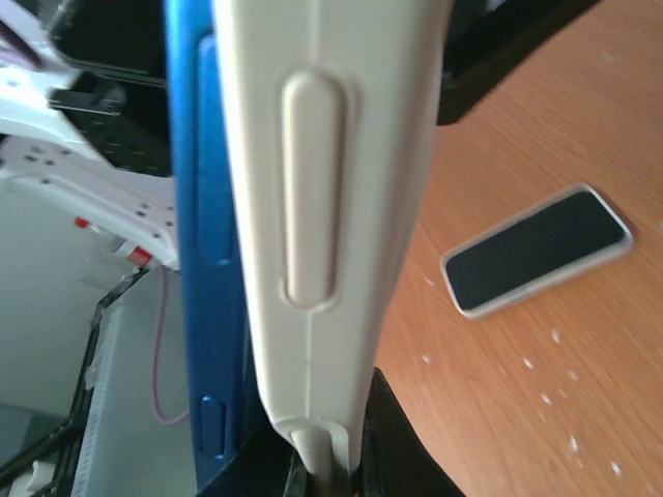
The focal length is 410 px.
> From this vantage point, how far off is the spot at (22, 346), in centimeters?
112 cm
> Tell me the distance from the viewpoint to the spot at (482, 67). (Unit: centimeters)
11 cm
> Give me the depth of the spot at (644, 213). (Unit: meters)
0.33 m
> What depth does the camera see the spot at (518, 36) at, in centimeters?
10 cm
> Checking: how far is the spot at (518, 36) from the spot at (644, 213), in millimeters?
311 mm
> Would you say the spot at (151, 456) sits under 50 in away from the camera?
yep
